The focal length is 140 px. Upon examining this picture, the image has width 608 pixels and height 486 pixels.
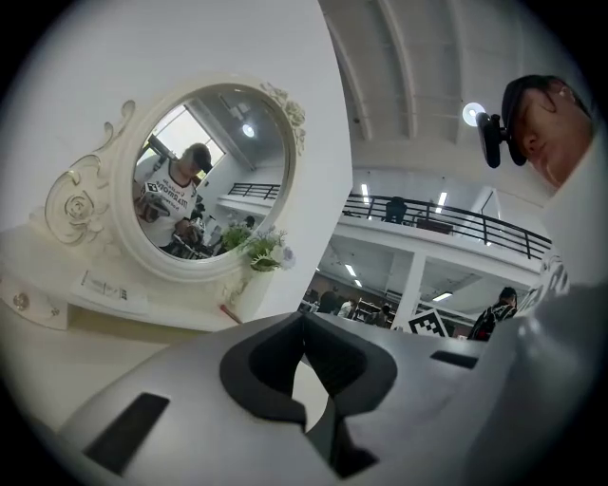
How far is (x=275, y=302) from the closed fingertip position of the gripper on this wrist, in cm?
64.1

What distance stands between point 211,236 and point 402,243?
2631 millimetres

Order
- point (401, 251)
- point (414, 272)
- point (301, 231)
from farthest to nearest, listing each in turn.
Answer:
point (401, 251), point (414, 272), point (301, 231)

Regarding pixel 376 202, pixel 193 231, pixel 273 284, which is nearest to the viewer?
pixel 193 231

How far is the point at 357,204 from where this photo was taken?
3.072 m

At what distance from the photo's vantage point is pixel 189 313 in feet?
1.056

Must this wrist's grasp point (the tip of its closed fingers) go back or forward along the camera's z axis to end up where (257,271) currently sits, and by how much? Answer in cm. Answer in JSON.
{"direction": "forward", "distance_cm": 33.7}

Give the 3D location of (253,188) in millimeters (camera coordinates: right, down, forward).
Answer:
(-166, -190, 471)

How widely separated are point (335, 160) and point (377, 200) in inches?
104.38

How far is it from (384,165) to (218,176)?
3.865 meters

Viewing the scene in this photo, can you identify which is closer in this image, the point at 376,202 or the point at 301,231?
the point at 301,231

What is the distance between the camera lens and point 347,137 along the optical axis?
0.888 meters

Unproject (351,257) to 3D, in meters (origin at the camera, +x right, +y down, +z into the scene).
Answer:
(1.305, 0.391, 3.622)

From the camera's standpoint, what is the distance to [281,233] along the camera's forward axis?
422mm

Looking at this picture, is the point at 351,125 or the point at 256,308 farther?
the point at 351,125

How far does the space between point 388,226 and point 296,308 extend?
2.210 metres

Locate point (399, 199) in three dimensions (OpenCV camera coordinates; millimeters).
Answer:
(2054, -897, 2600)

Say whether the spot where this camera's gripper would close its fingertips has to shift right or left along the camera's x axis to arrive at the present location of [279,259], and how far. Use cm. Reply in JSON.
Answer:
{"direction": "left", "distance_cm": 6.6}

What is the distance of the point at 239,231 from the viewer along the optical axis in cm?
47.2

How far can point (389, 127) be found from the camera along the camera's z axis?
2.746 metres

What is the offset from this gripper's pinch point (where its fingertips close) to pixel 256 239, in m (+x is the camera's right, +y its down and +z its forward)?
(-0.138, -0.062, 0.307)

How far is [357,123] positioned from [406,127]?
48.90 inches

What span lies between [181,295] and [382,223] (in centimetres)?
276.0

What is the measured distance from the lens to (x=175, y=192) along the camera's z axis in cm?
27.9

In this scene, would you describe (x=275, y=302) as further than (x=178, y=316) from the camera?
Yes

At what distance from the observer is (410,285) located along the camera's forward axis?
186.8 cm

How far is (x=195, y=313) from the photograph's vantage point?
0.336m
